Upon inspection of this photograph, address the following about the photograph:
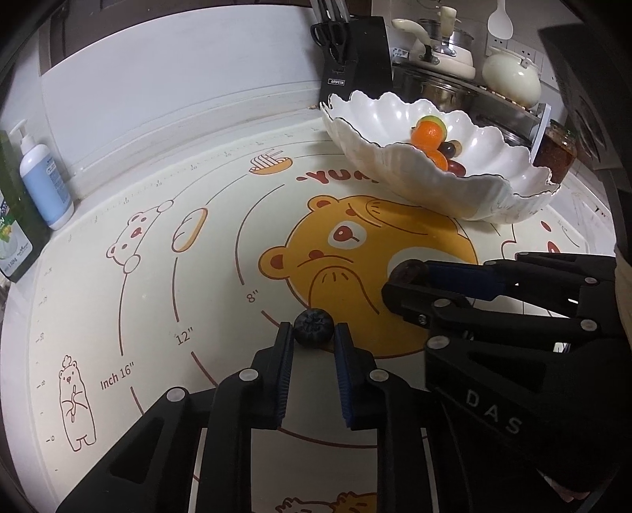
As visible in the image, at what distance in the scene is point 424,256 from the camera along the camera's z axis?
171mm

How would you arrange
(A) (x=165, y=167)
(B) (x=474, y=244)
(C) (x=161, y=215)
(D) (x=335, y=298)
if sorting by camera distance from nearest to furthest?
1. (D) (x=335, y=298)
2. (B) (x=474, y=244)
3. (C) (x=161, y=215)
4. (A) (x=165, y=167)

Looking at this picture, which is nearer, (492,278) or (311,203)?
(492,278)

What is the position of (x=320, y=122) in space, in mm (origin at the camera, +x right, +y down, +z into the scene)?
(13, -252, 366)

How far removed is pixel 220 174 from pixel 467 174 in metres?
0.308

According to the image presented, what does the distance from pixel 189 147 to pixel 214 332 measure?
327 millimetres

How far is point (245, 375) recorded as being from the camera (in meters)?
0.072

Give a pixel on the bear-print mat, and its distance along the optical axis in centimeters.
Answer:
[221,291], 15.0 centimeters

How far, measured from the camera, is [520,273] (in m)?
0.092

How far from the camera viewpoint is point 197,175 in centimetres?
25.0

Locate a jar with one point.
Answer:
(554,152)

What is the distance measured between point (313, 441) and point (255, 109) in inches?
19.29

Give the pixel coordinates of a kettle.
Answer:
(442, 47)

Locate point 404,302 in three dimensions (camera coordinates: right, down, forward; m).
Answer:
(0.045, 0.017, 0.114)

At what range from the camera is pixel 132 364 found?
4.43 inches

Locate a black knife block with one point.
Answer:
(355, 51)

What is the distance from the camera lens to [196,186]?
0.768 ft

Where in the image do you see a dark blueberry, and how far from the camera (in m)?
[313,326], 0.120 m

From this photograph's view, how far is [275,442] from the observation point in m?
0.094

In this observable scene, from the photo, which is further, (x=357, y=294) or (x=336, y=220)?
(x=336, y=220)

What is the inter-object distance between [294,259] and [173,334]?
0.095 m

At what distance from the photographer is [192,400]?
6.3cm
